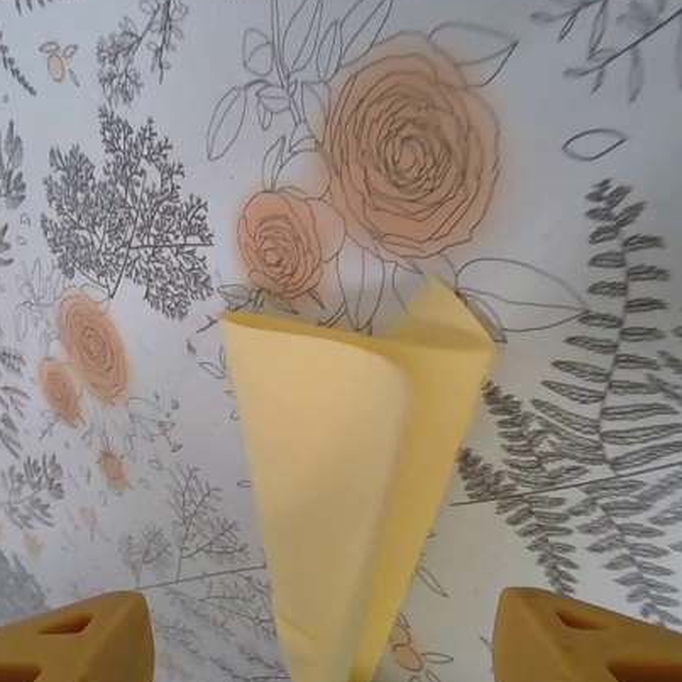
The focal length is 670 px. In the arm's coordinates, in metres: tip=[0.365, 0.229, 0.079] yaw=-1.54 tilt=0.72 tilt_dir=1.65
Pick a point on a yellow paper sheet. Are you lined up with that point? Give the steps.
Yellow paper sheet: pixel (354, 420)
Going straight down, the gripper lands at: (527, 437)
Offset right in the image: about -0.038 m
Offset up in the image: about -0.008 m (measured in the arm's xy plane; from this camera angle, the point appears above the landing spot)
Image right, in the arm's axes = (cos(yaw), sin(yaw)) = (cos(-1.54), sin(-1.54)) = (0.031, -1.000)
Image up, in the arm's axes = (-sin(yaw), cos(yaw)) = (1.000, 0.031)
Move = offset right * image right + offset up * image up = -0.038 * (0.031, -1.000) + (-0.008) * (1.000, 0.031) = (-0.009, 0.038) m
Target = tip + move = (0.365, 0.229) + (-0.009, 0.038) = (0.356, 0.267) m
Distance to move = sqrt((-0.009)^2 + 0.038^2) = 0.039 m
Lined up (within 0.02 m)? 0.039 >= 0.02, so no
